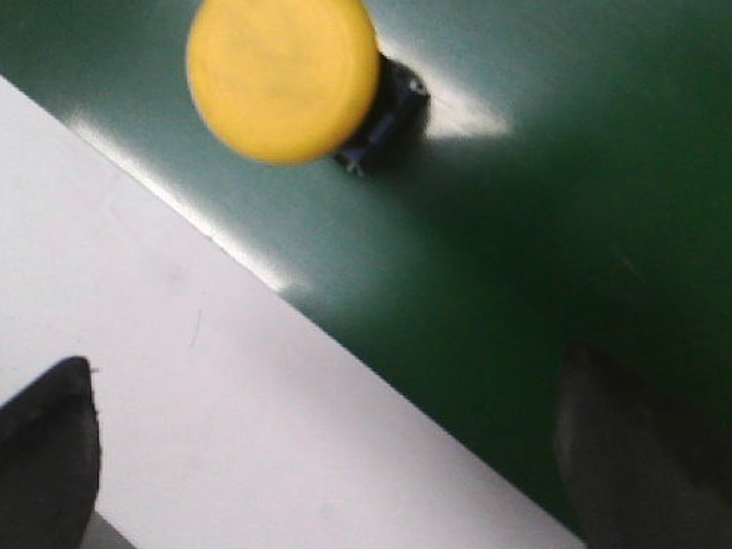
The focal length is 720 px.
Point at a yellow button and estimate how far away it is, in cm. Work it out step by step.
Pixel: (284, 56)
Edges: (188, 61), (378, 61)
Apparent size = 378 - 188 = 190 px
Real size: about 3.5 cm
Distance = focal length * real size / apparent size = 720 * 3.5 / 190 = 13.3 cm
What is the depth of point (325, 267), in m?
0.216
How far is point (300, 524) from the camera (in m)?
0.294
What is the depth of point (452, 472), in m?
0.279
